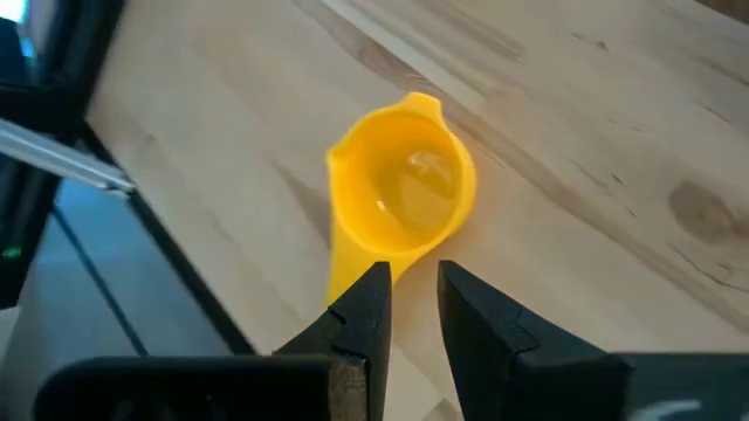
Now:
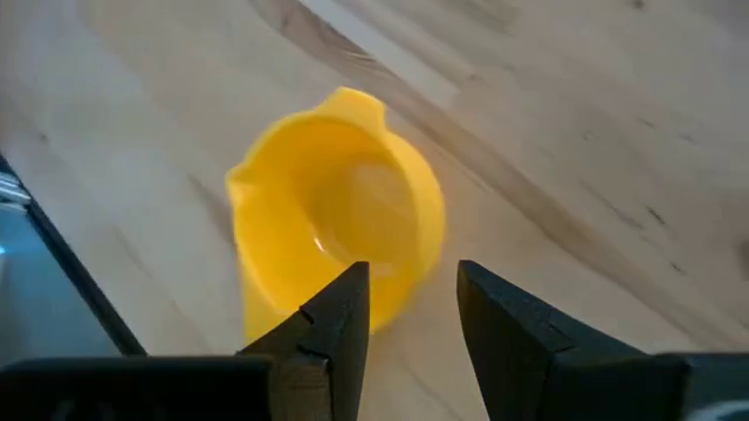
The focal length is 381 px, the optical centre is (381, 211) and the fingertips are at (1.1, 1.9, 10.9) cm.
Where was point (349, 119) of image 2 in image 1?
[418, 112]
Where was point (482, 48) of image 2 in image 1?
[503, 72]
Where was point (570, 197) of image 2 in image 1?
[562, 170]
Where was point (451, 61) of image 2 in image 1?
[481, 81]
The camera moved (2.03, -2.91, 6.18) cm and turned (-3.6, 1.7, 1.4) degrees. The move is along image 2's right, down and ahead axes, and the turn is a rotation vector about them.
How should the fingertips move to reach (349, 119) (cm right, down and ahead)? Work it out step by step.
In image 1: (418, 112)
Lens distortion: small
Without the rotation = (418, 112) rotated by (3.6, -1.7, -1.4) degrees = (404, 85)
Shift in x = 404 - 349 = 55 px
Pixels from centre = 404 - 381 = 23 px
Depth = (focal length · move right - pixels from centre · move ahead) / shift = (381 · 2.03 - 23 · 6.18) / 55 = (773.43 - 142.14) / 55 = 631.29 / 55 = 11.5 cm
Right of the camera = (x - centre x) · depth / focal length = (349 - 381) · 11.5 / 381 = -1.0 cm
Down from the camera = (y - centre y) · depth / focal length = (119 - 211) · 11.5 / 381 = -2.8 cm
From the fingertips = (right, down, depth) - fingertips = (-1.0, -2.8, 11.5) - (1.1, 1.9, 10.9) = (-2.1, -4.7, 0.6) cm
Between the fingers? no
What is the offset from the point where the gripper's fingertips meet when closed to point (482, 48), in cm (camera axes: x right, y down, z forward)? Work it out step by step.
In image 1: (503, 72)
Lens distortion: small
Without the rotation = (503, 72) rotated by (3.6, -1.7, -1.4) degrees = (490, 43)
Shift in x = 490 - 482 = 8 px, too small to triangulate
Depth ≈ 12.9 cm
Right of the camera = (x - centre x) · depth / focal length = (482 - 381) · 12.9 / 381 = 3.4 cm
Down from the camera = (y - centre y) · depth / focal length = (48 - 211) · 12.9 / 381 = -5.5 cm
From the fingertips = (right, down, depth) - fingertips = (3.4, -5.5, 12.9) - (1.1, 1.9, 10.9) = (2.3, -7.4, 2.0) cm
Between the fingers? no
